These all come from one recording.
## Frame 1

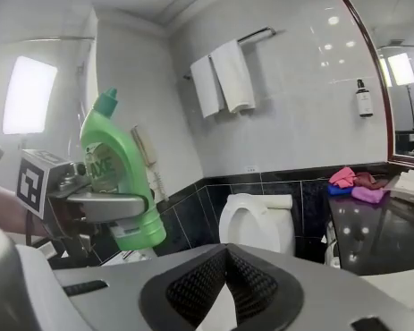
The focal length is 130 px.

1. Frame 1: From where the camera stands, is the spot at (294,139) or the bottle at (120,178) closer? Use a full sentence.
Between the spot at (294,139) and the bottle at (120,178), the one closer to the camera is the bottle at (120,178).
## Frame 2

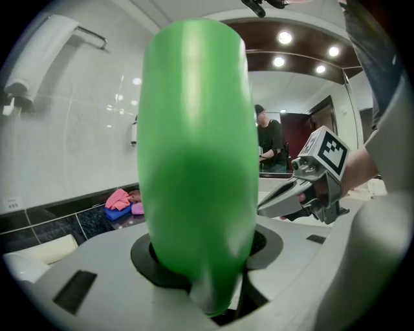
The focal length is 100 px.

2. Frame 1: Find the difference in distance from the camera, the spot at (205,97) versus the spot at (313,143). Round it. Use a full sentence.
Seen from the camera, the spot at (205,97) lies further off than the spot at (313,143) by about 20 cm.
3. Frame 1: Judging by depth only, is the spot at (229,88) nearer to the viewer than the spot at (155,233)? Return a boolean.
false
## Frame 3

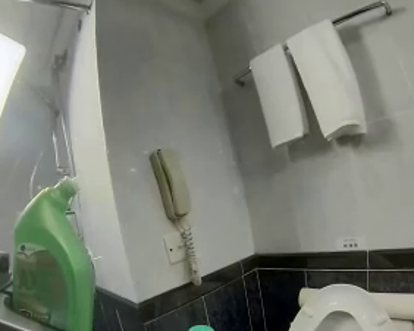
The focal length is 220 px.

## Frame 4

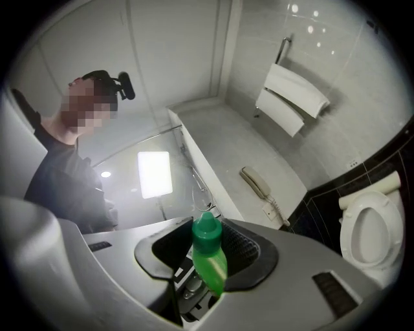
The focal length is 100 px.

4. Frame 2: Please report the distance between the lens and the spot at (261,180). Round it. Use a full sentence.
In camera coordinates, the spot at (261,180) has a depth of 60 cm.
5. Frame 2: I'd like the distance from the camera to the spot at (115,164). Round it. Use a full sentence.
From the lens, the spot at (115,164) is about 39 cm away.
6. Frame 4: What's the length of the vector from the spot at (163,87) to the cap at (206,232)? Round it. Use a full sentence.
The spot at (163,87) and the cap at (206,232) are 100 cm apart.
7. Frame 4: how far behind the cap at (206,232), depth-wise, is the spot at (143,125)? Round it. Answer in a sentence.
The depth of the spot at (143,125) minus the depth of the cap at (206,232) comes out to 74 cm.
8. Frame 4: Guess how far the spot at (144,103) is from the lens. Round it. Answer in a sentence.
The distance from the camera to the spot at (144,103) comes out to 68 cm.
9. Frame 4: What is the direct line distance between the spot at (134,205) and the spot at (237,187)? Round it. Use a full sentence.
A string stretched from the spot at (134,205) to the spot at (237,187) would measure 134 cm.
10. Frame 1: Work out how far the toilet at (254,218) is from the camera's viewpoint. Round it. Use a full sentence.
Looking through the camera, the toilet at (254,218) is about 62 cm away.
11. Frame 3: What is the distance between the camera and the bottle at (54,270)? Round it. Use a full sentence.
Along the camera's viewing axis, the bottle at (54,270) is 16 cm out.
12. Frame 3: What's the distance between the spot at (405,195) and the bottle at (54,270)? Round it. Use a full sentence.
From the spot at (405,195) to the bottle at (54,270) it is 82 cm.
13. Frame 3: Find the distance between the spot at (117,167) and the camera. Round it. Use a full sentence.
The picture puts the spot at (117,167) at a depth of 61 cm.
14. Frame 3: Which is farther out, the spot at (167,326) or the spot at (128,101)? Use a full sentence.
Of the spot at (167,326) and the spot at (128,101), the camera is farther from the spot at (128,101).
